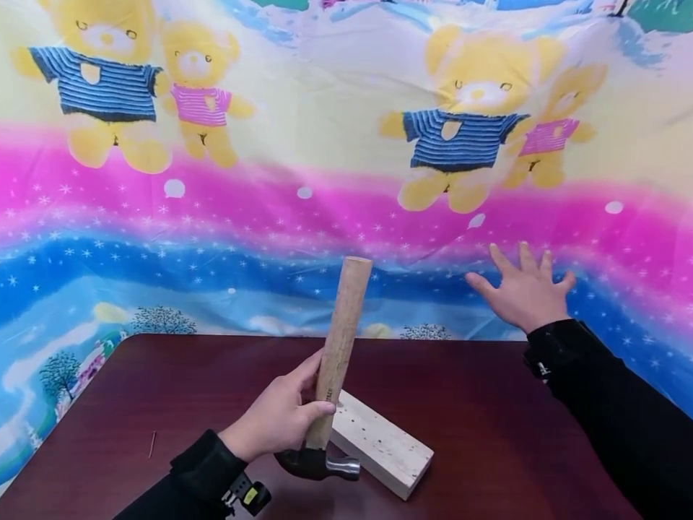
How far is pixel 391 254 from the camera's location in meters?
0.729

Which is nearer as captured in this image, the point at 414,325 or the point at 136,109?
the point at 136,109

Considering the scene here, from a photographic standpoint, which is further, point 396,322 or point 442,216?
point 396,322

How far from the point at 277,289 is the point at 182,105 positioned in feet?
1.396

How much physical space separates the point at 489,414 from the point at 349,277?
615 mm

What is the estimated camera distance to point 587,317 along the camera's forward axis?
2.549 ft

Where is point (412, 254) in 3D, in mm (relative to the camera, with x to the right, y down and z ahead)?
(138, -13, 732)

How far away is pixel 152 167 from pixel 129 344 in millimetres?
488

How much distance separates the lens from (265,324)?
0.796 metres

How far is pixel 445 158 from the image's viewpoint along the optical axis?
0.592 m

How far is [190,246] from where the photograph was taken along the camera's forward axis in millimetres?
674

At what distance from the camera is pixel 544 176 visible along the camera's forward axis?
68.7 centimetres

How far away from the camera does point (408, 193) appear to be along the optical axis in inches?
25.45

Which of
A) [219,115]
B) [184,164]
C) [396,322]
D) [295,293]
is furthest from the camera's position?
[396,322]

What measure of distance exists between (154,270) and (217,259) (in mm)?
127

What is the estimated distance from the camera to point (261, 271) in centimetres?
71.1

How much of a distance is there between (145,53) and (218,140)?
18.8 centimetres

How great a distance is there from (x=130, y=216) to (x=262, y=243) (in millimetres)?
251

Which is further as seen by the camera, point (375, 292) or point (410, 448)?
point (375, 292)

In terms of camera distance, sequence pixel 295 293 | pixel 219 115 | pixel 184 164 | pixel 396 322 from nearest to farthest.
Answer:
pixel 219 115 < pixel 184 164 < pixel 295 293 < pixel 396 322

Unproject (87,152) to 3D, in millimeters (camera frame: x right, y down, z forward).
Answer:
(-440, -204, 541)

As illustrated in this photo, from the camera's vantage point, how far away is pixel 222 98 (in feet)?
1.692

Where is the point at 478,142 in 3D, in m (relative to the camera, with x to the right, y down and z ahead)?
(0.212, -0.213, 0.578)
